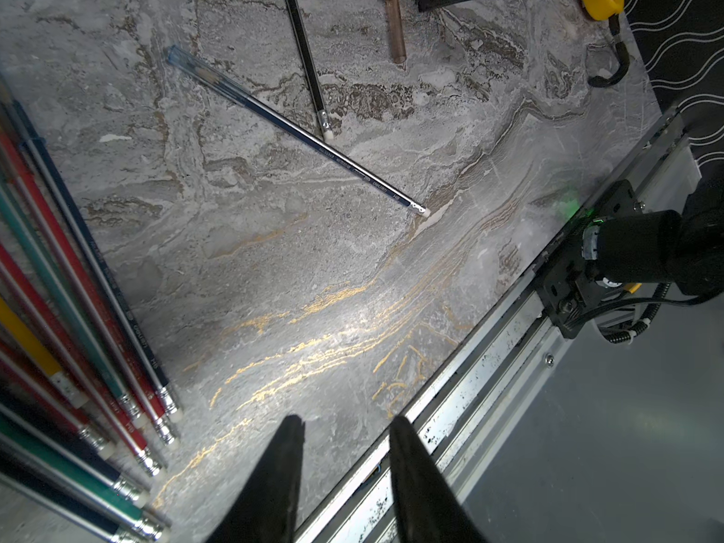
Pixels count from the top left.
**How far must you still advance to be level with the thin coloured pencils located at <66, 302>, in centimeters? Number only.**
6.6

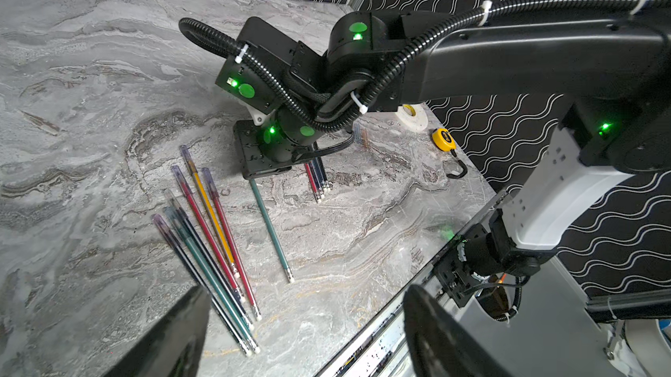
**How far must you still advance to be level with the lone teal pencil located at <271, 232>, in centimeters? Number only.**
23.4

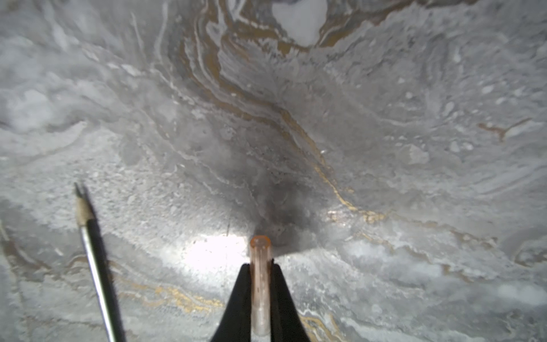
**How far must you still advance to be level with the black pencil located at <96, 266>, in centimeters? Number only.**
1.1

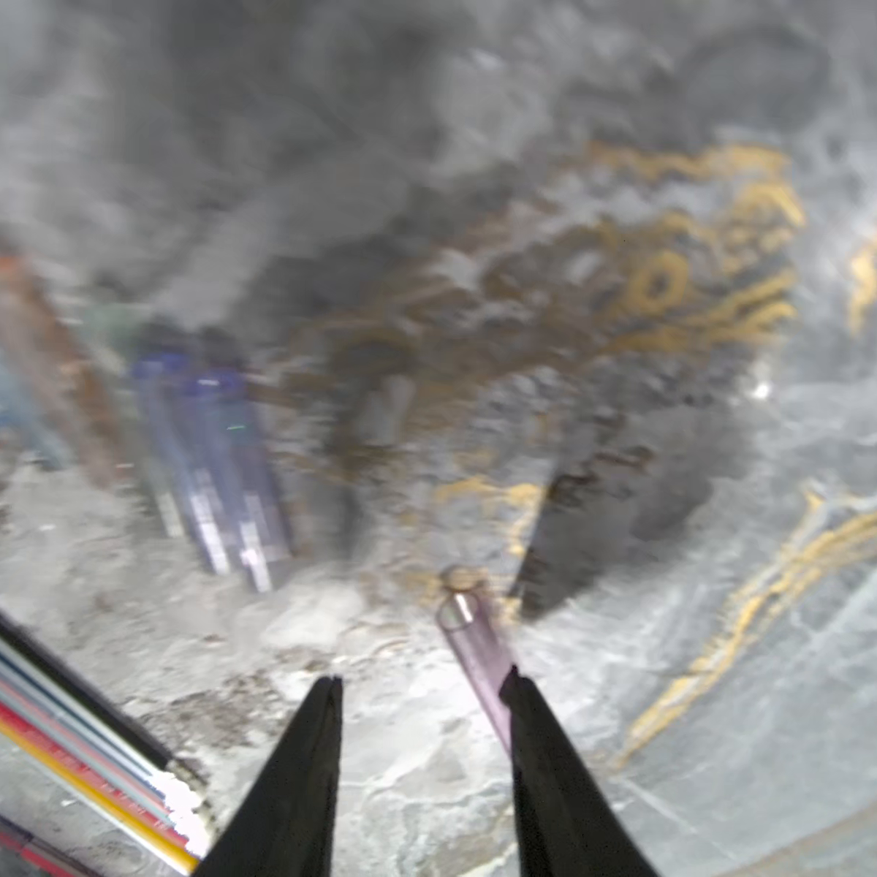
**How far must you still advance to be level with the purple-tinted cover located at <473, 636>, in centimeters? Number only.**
1.6

